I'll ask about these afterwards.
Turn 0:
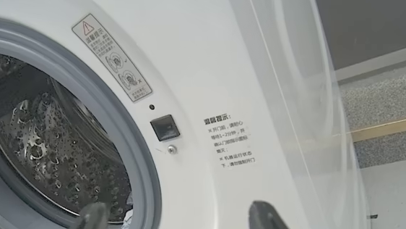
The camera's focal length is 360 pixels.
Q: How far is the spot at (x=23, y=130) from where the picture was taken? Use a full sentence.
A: The camera is separated from the spot at (x=23, y=130) by 569mm.
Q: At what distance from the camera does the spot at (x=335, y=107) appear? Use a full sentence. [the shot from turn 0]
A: The camera is separated from the spot at (x=335, y=107) by 591mm.
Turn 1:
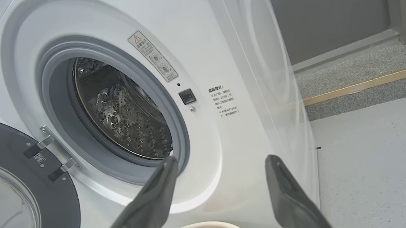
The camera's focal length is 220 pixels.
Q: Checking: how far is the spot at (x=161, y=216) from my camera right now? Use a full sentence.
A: The spot at (x=161, y=216) is at a depth of 82mm.
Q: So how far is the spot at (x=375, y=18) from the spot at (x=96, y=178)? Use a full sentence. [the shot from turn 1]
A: The distance separating the spot at (x=375, y=18) and the spot at (x=96, y=178) is roughly 1309mm.
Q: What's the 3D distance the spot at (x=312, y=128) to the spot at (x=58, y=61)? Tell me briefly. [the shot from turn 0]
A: Straight-line distance, the spot at (x=312, y=128) to the spot at (x=58, y=61): 272mm.
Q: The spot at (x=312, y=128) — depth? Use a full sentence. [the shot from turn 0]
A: Looking through the camera, the spot at (x=312, y=128) is about 400mm away.
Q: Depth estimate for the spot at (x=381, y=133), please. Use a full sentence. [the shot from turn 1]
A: The depth at the spot at (x=381, y=133) is 714mm.
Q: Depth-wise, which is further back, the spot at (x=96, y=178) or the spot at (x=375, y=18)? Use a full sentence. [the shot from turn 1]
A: Ranking the spot at (x=96, y=178) and the spot at (x=375, y=18) by depth, the farther comes out as the spot at (x=375, y=18).
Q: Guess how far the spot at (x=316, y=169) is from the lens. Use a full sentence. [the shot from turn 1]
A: The camera sees the spot at (x=316, y=169) at a depth of 660mm.
